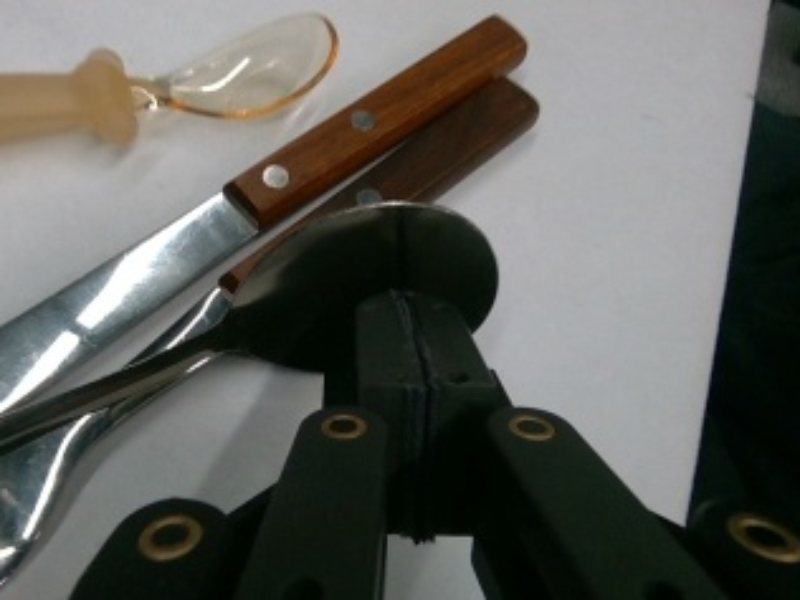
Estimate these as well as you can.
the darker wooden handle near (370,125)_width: 15 mm
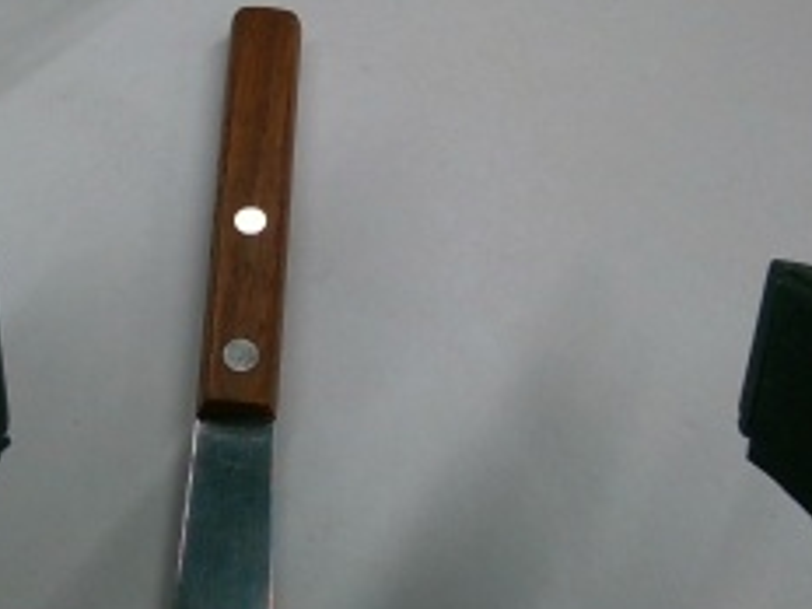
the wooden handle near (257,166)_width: 14 mm
